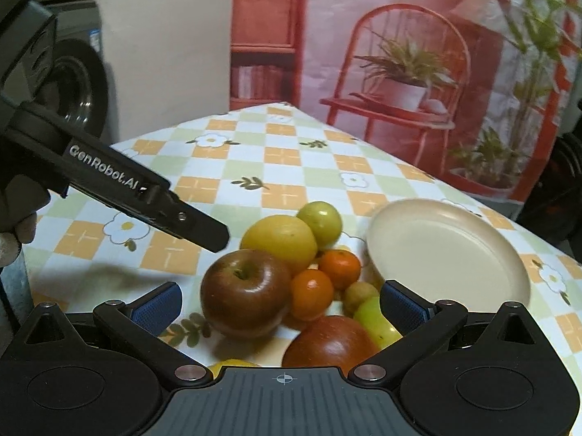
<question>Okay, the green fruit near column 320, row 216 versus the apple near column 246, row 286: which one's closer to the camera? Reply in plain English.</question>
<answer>Between the apple near column 246, row 286 and the green fruit near column 320, row 216, the nearer to the camera turns out to be the apple.</answer>
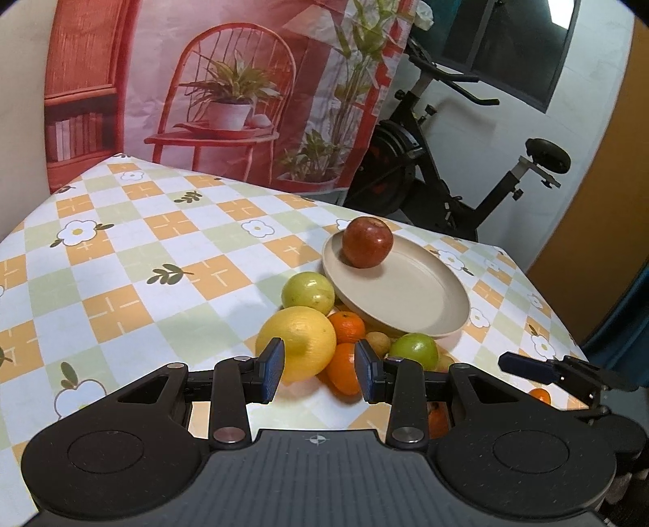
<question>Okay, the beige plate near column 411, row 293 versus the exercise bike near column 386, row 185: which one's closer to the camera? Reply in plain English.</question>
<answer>Between the exercise bike near column 386, row 185 and the beige plate near column 411, row 293, the nearer to the camera turns out to be the beige plate.</answer>
